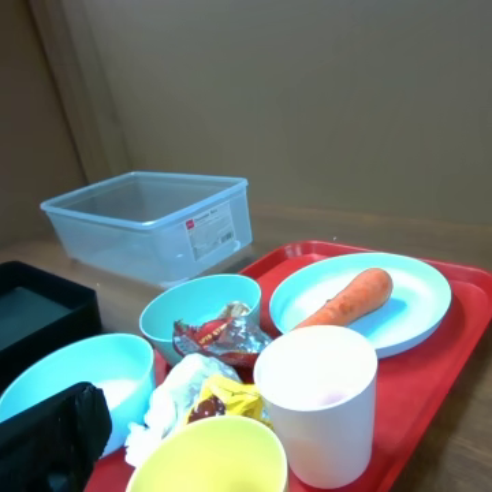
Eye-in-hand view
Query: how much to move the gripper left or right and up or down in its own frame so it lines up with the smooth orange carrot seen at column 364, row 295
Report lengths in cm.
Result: Aligning the claw with the smooth orange carrot seen at column 364, row 295 in the gripper's own frame takes 4.7 centimeters right and 14.8 centimeters down.
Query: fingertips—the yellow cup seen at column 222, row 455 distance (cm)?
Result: About 17.3 centimeters from the yellow cup seen at column 222, row 455.
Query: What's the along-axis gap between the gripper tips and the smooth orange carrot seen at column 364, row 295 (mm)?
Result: About 292 millimeters, forward only.
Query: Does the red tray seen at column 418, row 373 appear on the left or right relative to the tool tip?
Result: Pretty sure it's right.
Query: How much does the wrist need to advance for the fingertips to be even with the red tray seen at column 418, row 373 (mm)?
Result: The red tray seen at column 418, row 373: 220 millimeters.
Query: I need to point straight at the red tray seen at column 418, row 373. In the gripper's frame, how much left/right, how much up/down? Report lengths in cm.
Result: The sideways and vertical offset from the gripper's axis to the red tray seen at column 418, row 373 is 8.7 centimeters right and 18.0 centimeters down.
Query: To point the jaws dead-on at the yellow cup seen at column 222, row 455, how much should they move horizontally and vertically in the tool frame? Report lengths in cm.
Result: The sideways and vertical offset from the gripper's axis to the yellow cup seen at column 222, row 455 is 5.0 centimeters left and 13.3 centimeters down.
